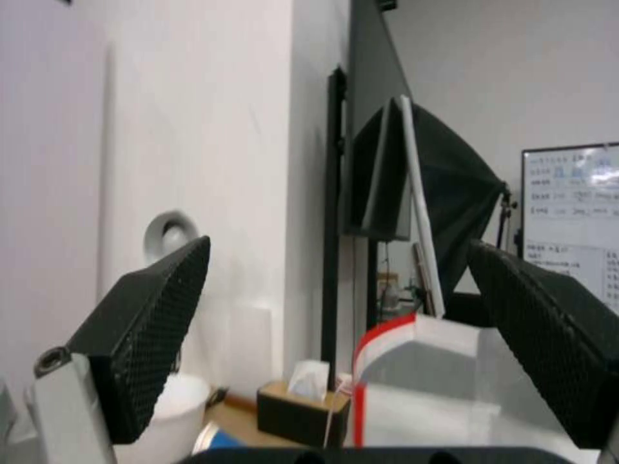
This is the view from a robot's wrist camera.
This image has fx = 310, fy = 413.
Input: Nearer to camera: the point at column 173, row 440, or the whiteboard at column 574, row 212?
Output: The point at column 173, row 440.
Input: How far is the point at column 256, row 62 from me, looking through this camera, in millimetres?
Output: About 963 millimetres.
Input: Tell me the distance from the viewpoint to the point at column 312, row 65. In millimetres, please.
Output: About 1018 millimetres.
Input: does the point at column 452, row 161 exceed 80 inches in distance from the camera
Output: No.
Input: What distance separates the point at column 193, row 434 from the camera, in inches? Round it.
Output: About 27 inches.
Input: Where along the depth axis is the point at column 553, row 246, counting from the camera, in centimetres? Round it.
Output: About 208 centimetres.
